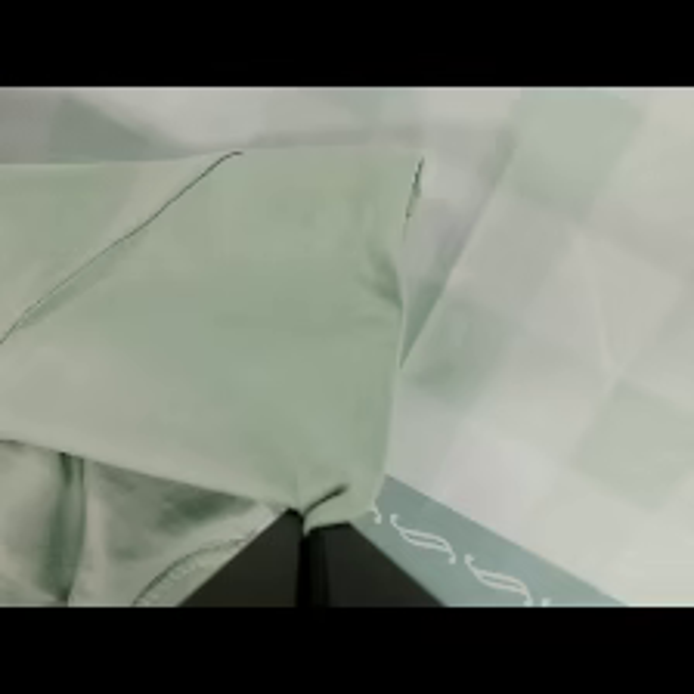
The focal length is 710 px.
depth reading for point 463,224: 260 mm
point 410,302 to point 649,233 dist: 85 mm
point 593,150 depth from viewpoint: 238 mm
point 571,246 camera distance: 251 mm
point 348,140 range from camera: 261 mm
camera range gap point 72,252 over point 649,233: 42 mm
